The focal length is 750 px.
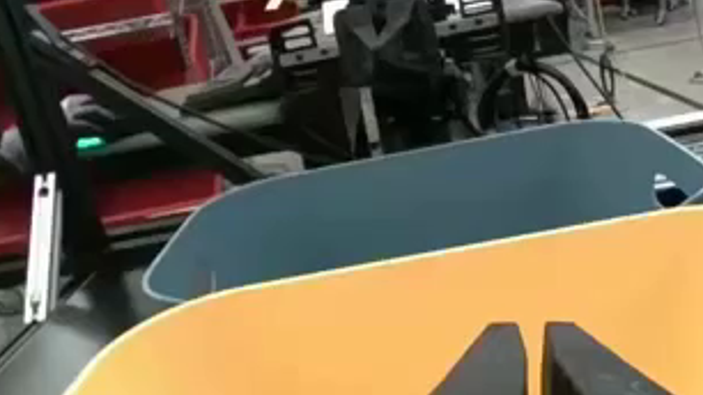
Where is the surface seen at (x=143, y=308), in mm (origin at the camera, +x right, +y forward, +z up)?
(-178, 670, -98)

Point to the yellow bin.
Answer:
(531, 363)

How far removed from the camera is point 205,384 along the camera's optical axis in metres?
0.305

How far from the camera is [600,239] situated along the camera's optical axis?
0.297 metres

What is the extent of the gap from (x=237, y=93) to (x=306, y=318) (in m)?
0.914

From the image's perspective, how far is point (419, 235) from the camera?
503mm

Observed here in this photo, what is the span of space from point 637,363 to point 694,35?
504.7cm

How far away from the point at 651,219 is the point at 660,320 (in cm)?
4.5

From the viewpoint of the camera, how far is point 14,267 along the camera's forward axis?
814 millimetres

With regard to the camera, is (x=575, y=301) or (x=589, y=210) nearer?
(x=575, y=301)

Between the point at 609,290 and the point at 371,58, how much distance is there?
0.288 metres

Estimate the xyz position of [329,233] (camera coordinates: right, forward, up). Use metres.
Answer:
(-0.013, 0.508, -0.024)

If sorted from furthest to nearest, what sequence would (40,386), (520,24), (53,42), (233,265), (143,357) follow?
(520,24)
(53,42)
(40,386)
(233,265)
(143,357)

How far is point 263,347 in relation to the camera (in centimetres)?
31.4

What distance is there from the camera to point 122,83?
0.771 meters

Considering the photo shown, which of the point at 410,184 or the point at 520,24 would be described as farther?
the point at 520,24

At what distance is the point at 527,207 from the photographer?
1.597 ft

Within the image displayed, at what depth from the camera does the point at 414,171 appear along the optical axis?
0.497 m
